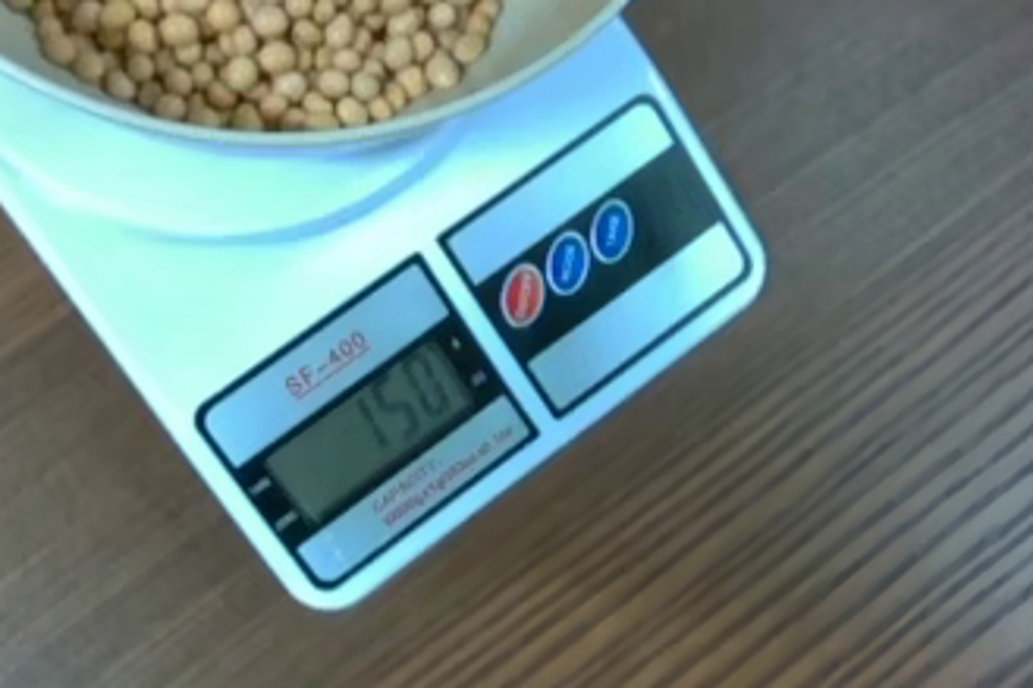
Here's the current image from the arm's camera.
Q: Is the display too broad to fit between fingers with a 4.7 cm opening?
A: No.
Q: Which direction on screen, down or up, brings the white scale seen at column 469, row 278 to the display?
A: Down.
